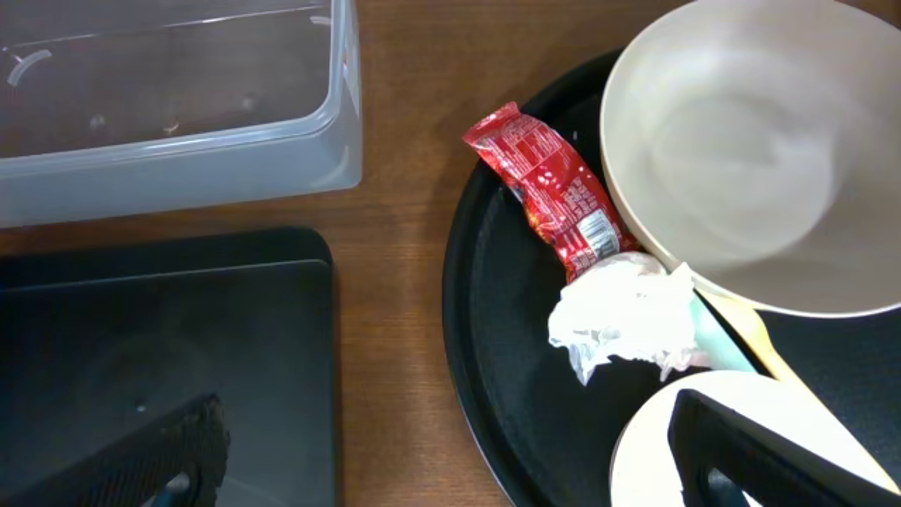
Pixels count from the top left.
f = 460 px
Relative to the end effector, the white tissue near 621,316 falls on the right.
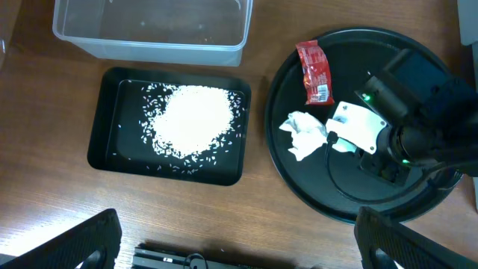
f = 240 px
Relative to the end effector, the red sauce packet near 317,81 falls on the right.
